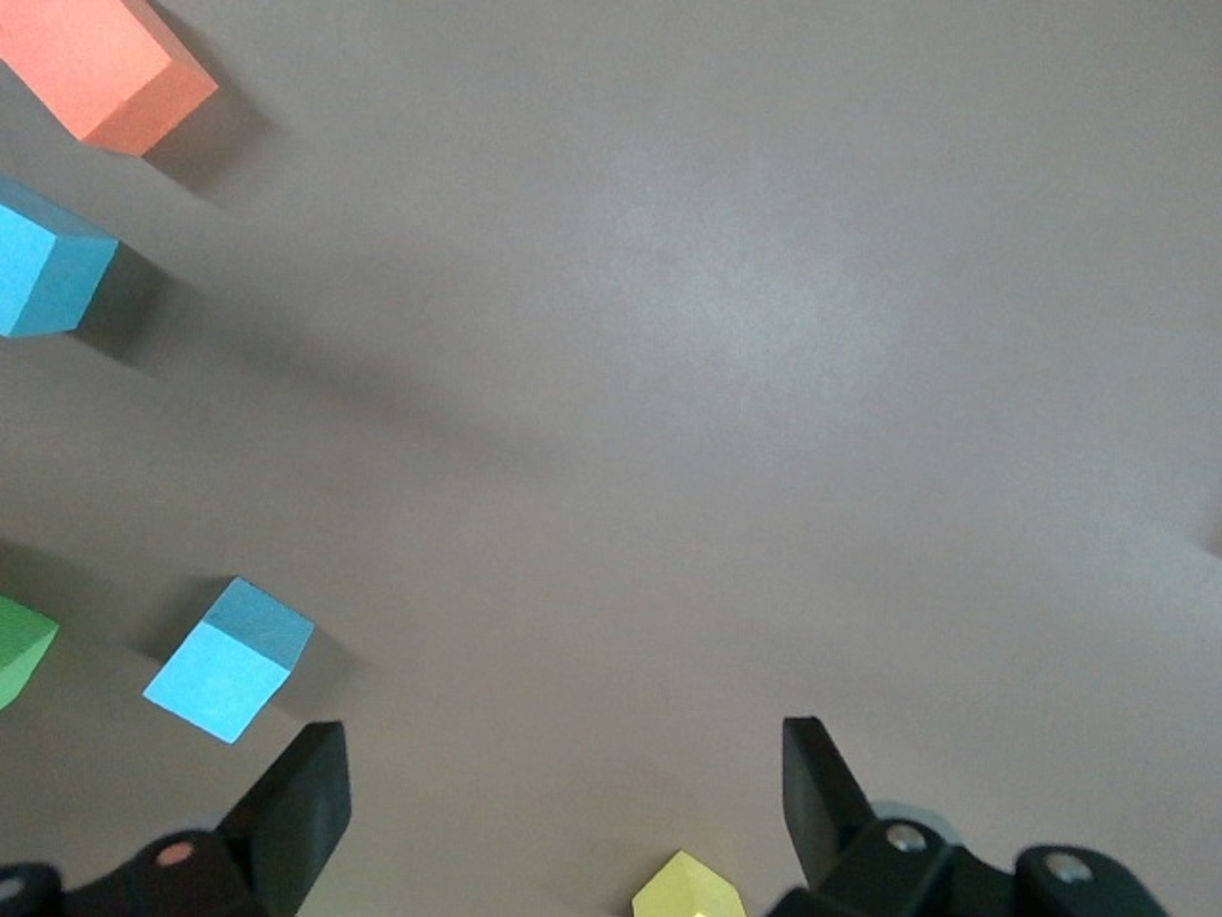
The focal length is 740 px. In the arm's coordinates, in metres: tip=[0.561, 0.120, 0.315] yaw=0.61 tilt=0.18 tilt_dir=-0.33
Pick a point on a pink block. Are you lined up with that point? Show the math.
Pink block: at (104, 62)
Going straight down, the gripper lands at: (540, 428)
Offset right in the image ≈ -0.196 m
Offset up in the image ≈ 0.194 m
Image right, in the arm's axes = (cos(yaw), sin(yaw)) = (cos(0.61), sin(0.61)) = (0.820, 0.573)
Image up, in the arm's axes = (-sin(yaw), cos(yaw)) = (-0.573, 0.820)
Move = offset right × image right + offset up × image up = -0.196 × (0.820, 0.573) + 0.194 × (-0.573, 0.820) = (-0.272, 0.047) m
Goal = tip + move = (0.561, 0.120) + (-0.272, 0.047) = (0.289, 0.167) m
Length of the move = √((-0.272)² + 0.047²) = 0.276 m
Lined up (within 0.02 m)? 0.276 ≥ 0.02, so no
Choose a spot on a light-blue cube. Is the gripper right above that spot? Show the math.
Light-blue cube: at (239, 654)
Going straight down, the gripper lands at: (540, 428)
Offset right in the image ≈ -0.179 m
Offset up in the image ≈ -0.114 m
Image right, in the arm's axes = (cos(yaw), sin(yaw)) = (cos(0.61), sin(0.61)) = (0.820, 0.573)
Image up, in the arm's axes = (-sin(yaw), cos(yaw)) = (-0.573, 0.820)
Move = offset right × image right + offset up × image up = -0.179 × (0.820, 0.573) + (-0.114) × (-0.573, 0.820) = (-0.081, -0.196) m
Goal = tip + move = (0.561, 0.120) + (-0.081, -0.196) = (0.480, -0.076) m
Length of the move = √((-0.081)² + (-0.196)²) = 0.212 m
Lined up (within 0.02 m)? 0.212 ≥ 0.02, so no
